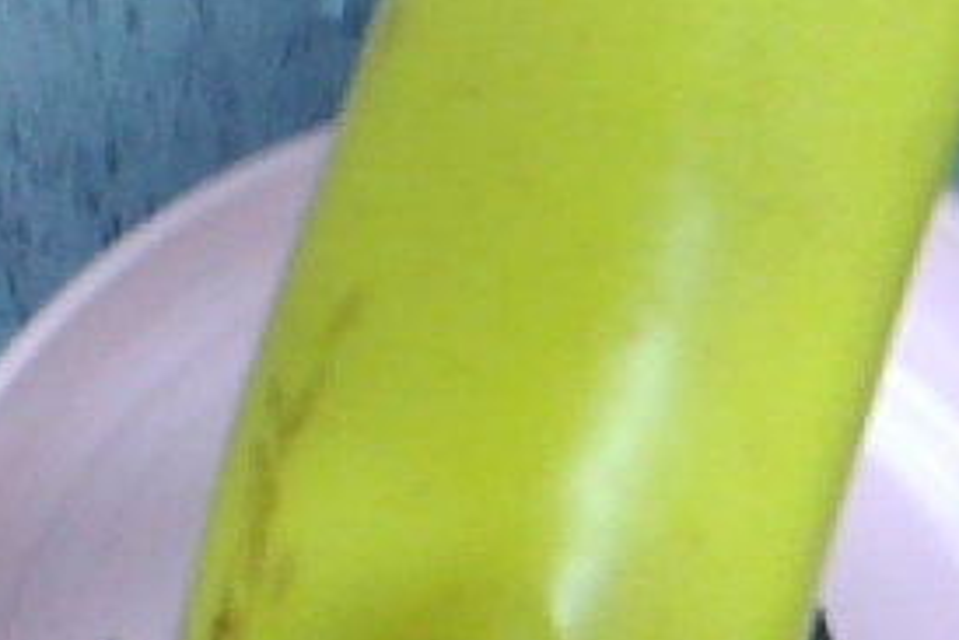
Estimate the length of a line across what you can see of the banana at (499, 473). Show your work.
Actual size ≈ 3.7 cm
Opposite edges: (241, 418), (822, 544)
Apparent size = √((822 − 241)² + (544 − 418)²) = 595 px
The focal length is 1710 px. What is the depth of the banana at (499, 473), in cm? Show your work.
Distance from the camera = focal length × actual size ÷ apparent size = 1710 × 3.7 ÷ 595 = 10.6 cm
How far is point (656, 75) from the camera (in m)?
0.10
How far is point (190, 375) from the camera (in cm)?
24.1
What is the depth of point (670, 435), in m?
0.10
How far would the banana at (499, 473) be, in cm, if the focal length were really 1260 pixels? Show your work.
Distance from the camera = focal length × actual size ÷ apparent size = 1260 × 3.7 ÷ 595 = 7.8 cm
